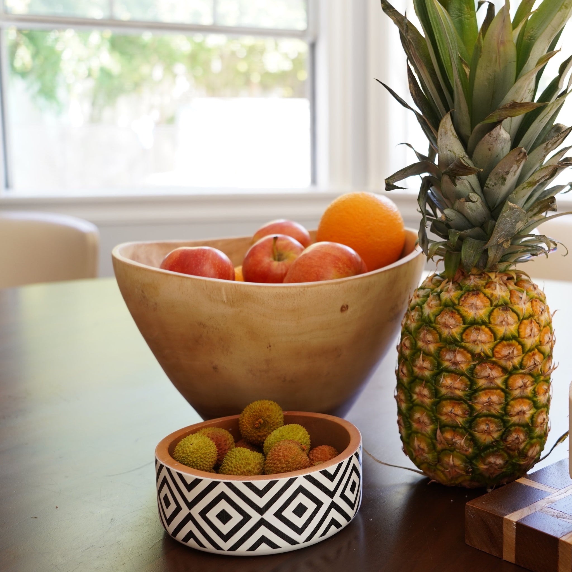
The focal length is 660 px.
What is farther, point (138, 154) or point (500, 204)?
point (138, 154)

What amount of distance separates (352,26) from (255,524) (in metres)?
2.85

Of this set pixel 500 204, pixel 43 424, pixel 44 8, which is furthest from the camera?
pixel 44 8

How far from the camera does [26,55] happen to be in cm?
278

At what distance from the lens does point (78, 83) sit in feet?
9.39

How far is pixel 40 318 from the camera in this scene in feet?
4.25

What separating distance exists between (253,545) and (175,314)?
24 centimetres

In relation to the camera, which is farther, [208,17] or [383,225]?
[208,17]

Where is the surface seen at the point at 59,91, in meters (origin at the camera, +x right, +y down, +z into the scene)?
(-0.99, -0.85, 2.85)

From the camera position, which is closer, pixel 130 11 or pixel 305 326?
pixel 305 326

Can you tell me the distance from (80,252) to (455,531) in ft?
5.27

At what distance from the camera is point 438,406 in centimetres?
56

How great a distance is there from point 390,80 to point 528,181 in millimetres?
2594

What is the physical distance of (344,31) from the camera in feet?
9.73

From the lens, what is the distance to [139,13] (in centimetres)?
281

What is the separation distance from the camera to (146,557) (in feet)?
1.59

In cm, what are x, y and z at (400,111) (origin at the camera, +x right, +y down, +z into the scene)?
(54, -82, 307)

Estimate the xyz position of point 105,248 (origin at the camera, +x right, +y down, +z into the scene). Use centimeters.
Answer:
(-79, -16, 285)

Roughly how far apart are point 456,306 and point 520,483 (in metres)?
0.15

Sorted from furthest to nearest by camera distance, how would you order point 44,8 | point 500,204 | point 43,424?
point 44,8, point 43,424, point 500,204

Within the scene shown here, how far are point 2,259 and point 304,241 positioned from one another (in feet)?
4.46

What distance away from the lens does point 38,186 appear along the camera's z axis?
291cm

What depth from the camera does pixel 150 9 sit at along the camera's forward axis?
9.22 ft
